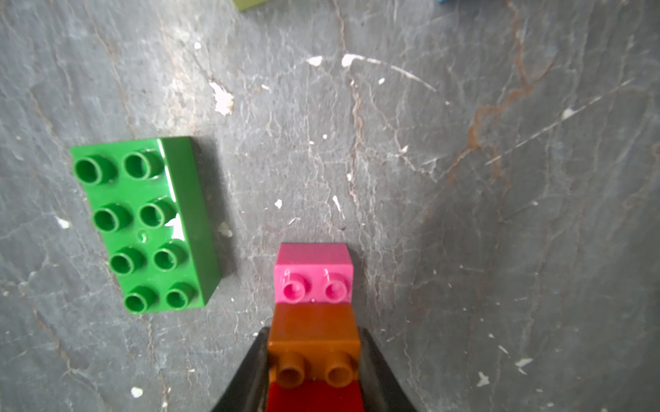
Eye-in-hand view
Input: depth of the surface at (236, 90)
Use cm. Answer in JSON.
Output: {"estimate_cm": 9.0}
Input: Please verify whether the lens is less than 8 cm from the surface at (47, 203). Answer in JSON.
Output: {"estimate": false}
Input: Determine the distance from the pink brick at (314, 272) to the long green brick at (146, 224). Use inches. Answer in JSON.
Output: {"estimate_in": 2.4}
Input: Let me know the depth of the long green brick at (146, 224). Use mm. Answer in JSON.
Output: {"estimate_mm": 81}
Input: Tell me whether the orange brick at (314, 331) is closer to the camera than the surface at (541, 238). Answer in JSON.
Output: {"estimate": true}
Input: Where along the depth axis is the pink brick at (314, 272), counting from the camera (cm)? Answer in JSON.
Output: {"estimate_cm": 9.3}
